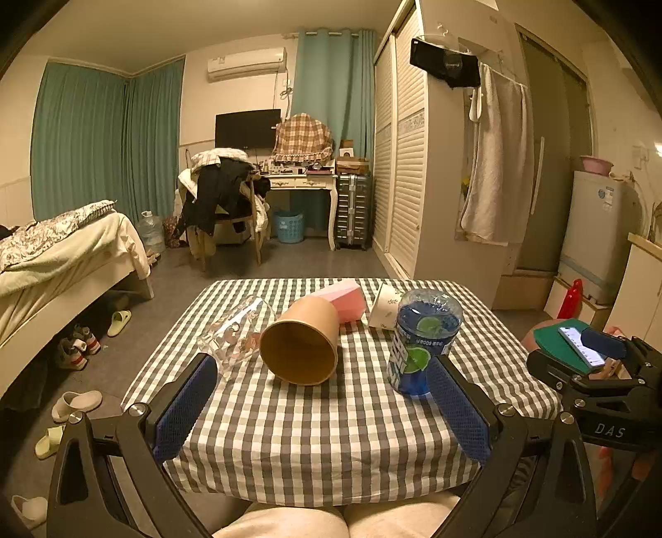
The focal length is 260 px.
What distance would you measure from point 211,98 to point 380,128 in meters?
1.909

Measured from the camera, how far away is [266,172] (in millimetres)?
2103

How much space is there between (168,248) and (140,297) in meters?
1.169

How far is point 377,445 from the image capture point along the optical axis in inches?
7.89

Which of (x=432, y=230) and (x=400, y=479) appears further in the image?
(x=432, y=230)

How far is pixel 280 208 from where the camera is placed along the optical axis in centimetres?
264.1

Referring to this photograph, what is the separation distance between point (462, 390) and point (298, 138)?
2608 mm

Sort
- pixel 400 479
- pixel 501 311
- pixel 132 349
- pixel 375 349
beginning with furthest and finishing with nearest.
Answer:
pixel 501 311
pixel 132 349
pixel 375 349
pixel 400 479

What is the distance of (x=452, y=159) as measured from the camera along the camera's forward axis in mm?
1004

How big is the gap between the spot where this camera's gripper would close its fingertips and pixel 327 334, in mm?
129

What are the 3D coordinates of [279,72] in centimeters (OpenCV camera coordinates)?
(-43.7, -226.6, 201.7)

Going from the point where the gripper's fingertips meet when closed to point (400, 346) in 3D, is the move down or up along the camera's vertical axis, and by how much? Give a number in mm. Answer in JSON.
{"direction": "down", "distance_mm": 30}

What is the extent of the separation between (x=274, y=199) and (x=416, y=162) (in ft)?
5.460

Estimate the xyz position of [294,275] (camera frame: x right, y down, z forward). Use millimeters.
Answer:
(-188, -55, 1859)

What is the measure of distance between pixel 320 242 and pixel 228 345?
235.4 cm

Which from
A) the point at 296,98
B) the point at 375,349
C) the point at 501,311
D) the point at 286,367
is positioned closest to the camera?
the point at 286,367

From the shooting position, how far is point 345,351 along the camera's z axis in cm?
33.4

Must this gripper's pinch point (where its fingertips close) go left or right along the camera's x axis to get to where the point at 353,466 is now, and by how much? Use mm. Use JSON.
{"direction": "right", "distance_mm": 30}

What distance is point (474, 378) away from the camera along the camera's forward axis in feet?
0.888

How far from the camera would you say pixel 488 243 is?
3.870 ft

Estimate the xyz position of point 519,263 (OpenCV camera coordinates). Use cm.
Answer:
(128.8, -12.9, 127.2)

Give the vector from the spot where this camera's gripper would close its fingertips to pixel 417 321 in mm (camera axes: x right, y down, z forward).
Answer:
(94, 2, 102)

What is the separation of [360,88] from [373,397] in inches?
110.87

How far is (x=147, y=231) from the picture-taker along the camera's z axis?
2.126 meters

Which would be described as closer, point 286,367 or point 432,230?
point 286,367

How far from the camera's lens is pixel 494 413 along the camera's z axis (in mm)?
63
